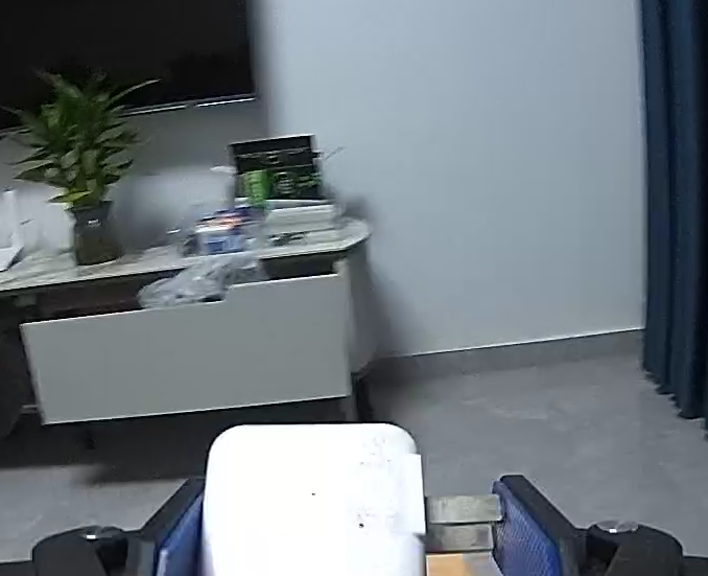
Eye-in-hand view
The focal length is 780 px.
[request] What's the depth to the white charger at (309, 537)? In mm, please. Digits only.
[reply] 119
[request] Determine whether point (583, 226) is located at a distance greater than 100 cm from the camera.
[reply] Yes
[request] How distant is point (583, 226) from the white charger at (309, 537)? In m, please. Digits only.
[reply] 1.813
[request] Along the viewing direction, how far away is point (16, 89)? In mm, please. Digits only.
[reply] 1619
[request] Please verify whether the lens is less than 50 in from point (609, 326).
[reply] No
